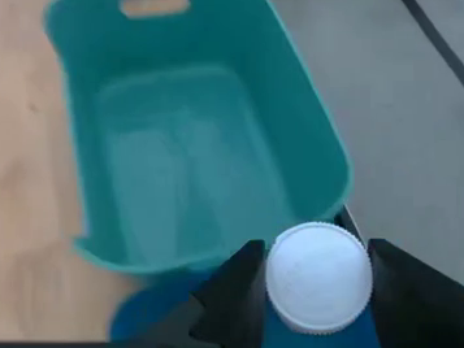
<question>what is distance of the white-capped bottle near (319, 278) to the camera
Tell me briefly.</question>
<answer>That's 96 mm.</answer>
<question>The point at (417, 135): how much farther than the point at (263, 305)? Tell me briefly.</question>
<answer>The gap is 1306 mm.</answer>
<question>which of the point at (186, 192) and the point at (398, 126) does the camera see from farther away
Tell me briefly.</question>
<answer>The point at (398, 126) is deeper.</answer>
